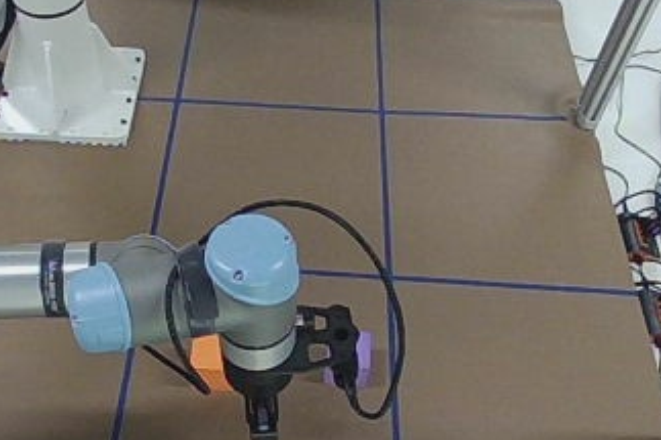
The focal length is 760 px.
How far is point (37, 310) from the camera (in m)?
0.74
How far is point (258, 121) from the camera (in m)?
1.45
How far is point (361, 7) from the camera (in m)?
1.65
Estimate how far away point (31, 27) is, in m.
1.29
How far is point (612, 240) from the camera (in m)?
1.28
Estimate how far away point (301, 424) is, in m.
1.09
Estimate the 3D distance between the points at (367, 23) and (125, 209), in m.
0.71
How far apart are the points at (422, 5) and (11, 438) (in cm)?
125.0
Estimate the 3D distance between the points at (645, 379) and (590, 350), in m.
0.09
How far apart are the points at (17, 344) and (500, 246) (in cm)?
80.3
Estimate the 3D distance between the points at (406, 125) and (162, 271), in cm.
94.7
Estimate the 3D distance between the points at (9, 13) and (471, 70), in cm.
89.5
